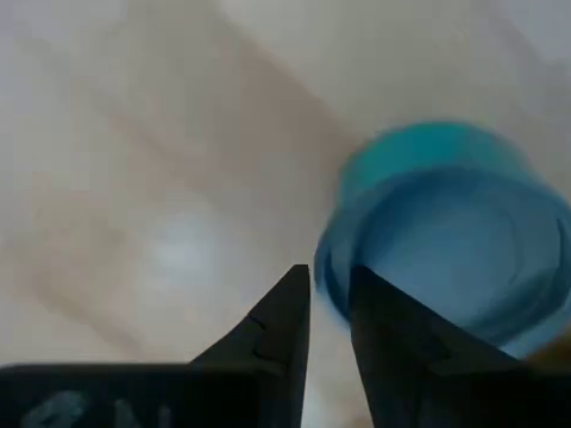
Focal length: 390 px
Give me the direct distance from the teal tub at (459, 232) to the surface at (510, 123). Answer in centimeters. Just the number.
3.4
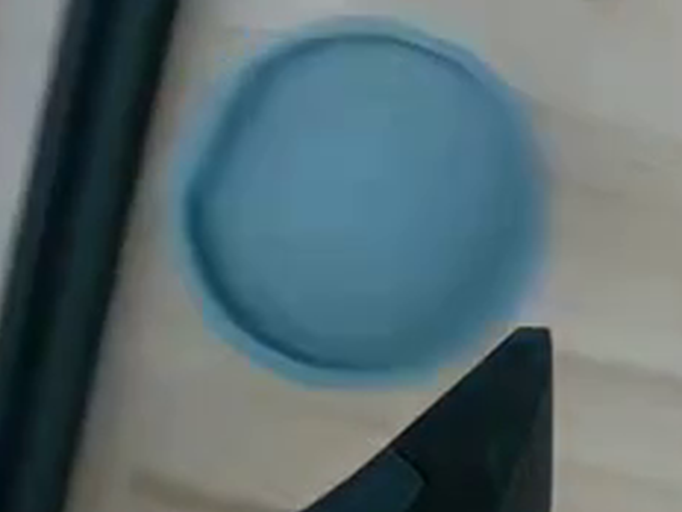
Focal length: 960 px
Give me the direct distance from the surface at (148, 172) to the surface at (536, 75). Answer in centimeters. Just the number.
10.1
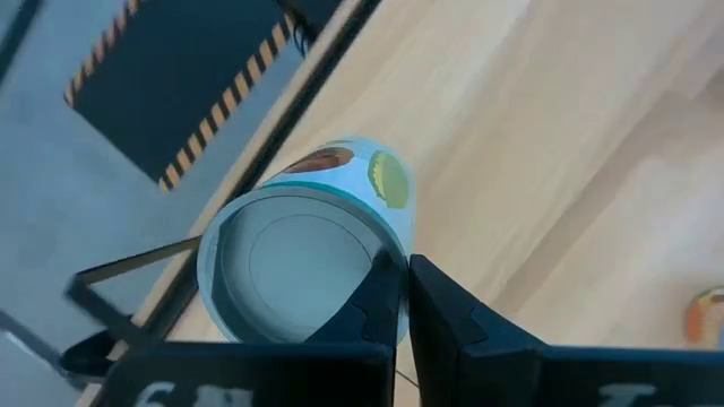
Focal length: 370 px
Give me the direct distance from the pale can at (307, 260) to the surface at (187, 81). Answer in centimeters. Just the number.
128.7
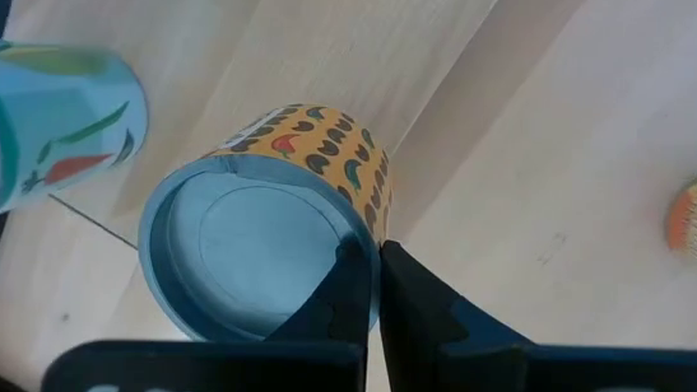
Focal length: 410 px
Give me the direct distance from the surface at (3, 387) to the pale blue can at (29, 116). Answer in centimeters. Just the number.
33.0
